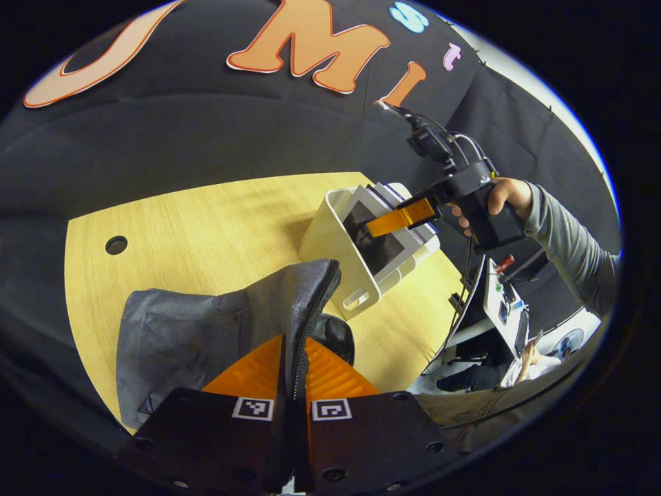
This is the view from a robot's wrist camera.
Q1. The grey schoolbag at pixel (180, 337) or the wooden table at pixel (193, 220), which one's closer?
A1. The nearer one is the grey schoolbag.

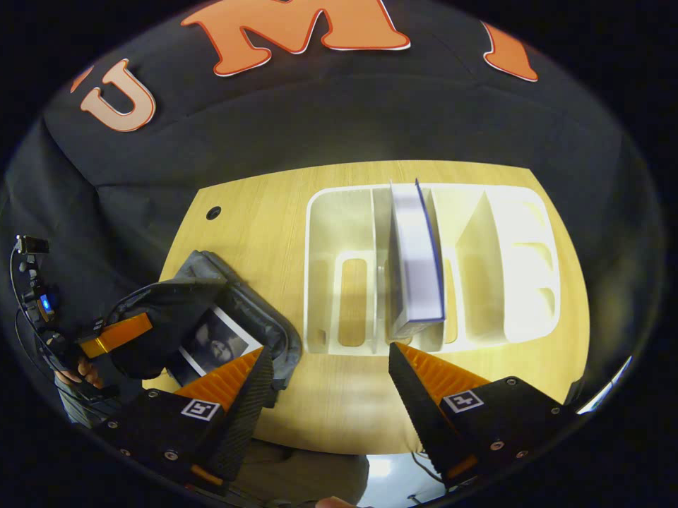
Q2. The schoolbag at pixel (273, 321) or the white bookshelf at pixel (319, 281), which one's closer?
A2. The nearer one is the white bookshelf.

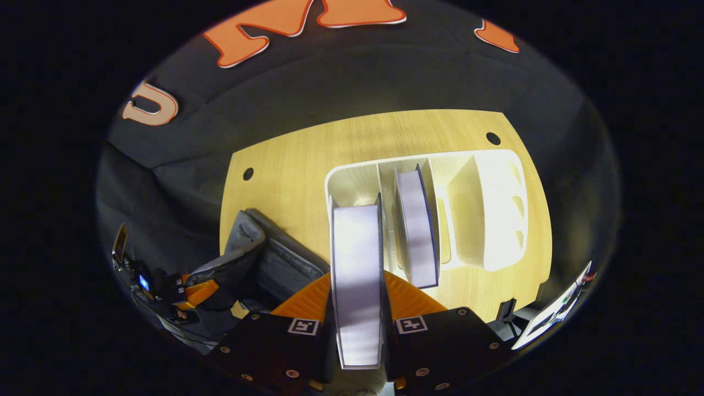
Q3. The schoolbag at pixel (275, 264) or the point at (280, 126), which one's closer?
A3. The nearer one is the schoolbag at pixel (275, 264).

